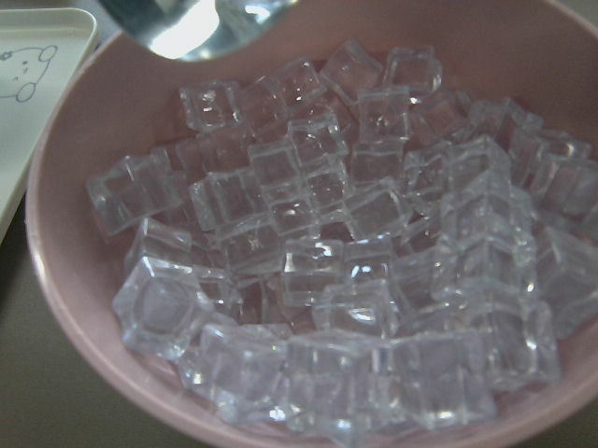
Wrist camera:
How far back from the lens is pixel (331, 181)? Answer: The camera is 20.2 cm from pixel (331, 181).
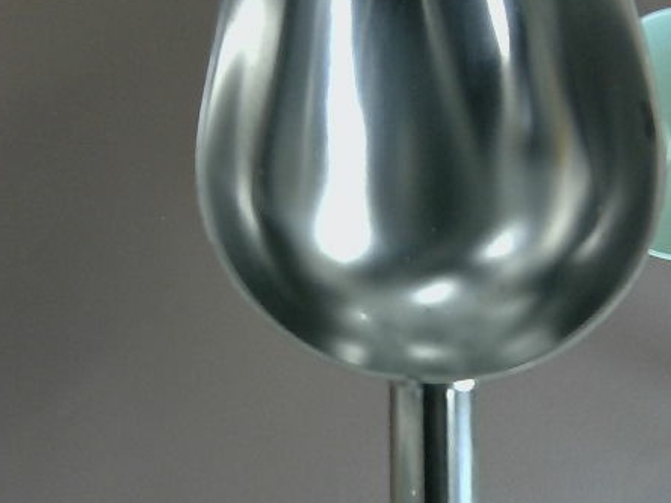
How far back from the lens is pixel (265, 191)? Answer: The camera is 13.4 cm from pixel (265, 191).
